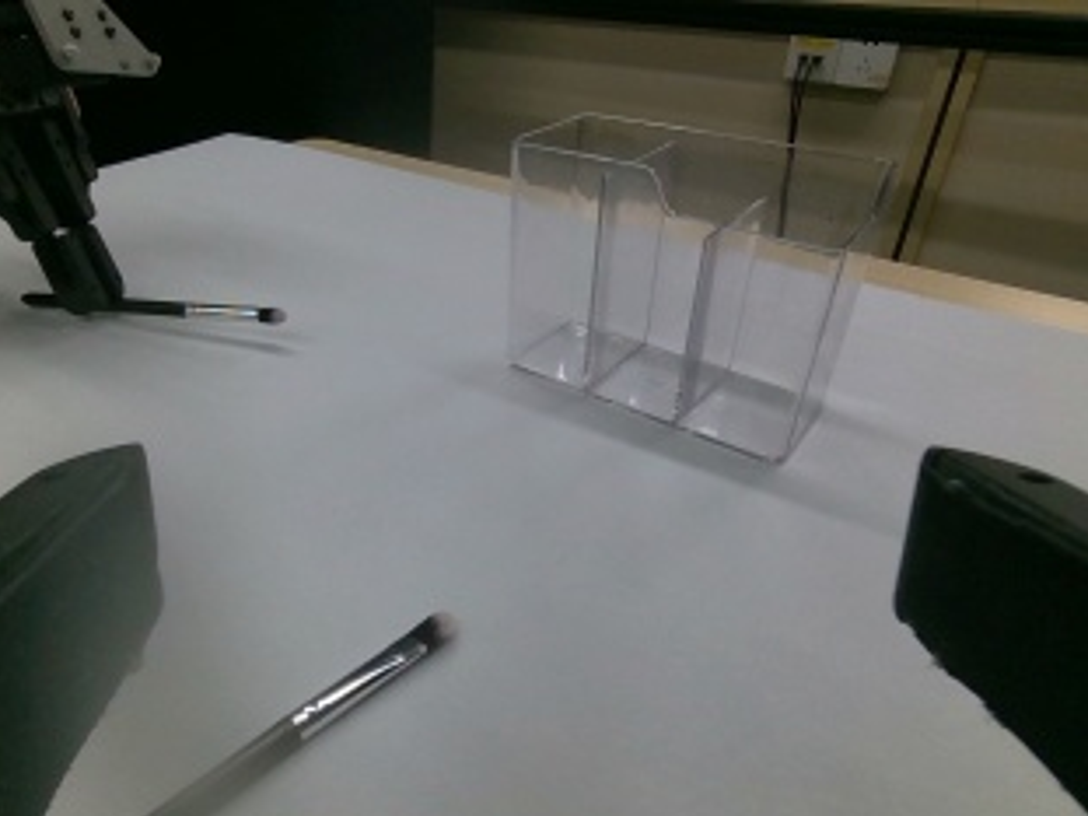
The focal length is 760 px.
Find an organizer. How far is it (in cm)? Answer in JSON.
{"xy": [690, 232], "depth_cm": 26.3}
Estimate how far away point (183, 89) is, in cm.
107.5
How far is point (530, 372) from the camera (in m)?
0.340
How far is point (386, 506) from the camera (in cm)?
26.8
